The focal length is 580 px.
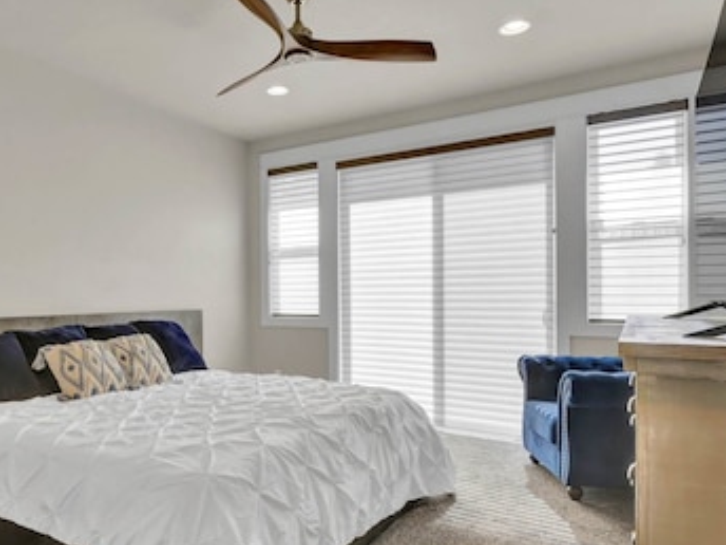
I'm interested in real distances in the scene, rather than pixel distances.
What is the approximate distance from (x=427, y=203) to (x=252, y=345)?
7.10 feet

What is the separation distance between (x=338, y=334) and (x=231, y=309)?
106cm

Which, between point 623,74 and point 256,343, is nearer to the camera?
point 623,74

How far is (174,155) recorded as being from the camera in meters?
4.74

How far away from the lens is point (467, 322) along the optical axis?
483 centimetres

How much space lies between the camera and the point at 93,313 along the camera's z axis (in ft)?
12.9

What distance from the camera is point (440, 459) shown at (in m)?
3.26

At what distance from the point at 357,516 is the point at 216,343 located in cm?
316

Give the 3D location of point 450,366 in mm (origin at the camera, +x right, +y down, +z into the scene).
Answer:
(646, 753, 4890)

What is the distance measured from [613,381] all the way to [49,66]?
388 centimetres

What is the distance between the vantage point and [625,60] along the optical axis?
13.9 feet

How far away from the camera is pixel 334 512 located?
2205mm

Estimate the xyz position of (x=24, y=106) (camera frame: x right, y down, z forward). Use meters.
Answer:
(-2.20, -1.08, 3.46)

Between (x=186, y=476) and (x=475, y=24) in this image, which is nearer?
(x=186, y=476)

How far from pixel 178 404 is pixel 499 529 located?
165 centimetres

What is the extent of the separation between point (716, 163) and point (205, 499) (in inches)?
73.4

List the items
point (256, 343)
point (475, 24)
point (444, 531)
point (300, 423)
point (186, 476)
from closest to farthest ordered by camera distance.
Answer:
point (186, 476), point (300, 423), point (444, 531), point (475, 24), point (256, 343)

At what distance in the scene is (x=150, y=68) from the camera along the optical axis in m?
3.76

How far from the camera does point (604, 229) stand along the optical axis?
4390mm

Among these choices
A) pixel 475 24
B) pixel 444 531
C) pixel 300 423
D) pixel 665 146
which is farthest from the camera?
pixel 665 146

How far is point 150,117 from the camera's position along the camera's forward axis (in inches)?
177

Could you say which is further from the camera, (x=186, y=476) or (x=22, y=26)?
(x=22, y=26)

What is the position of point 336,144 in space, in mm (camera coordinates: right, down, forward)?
(-277, -1138, 5270)
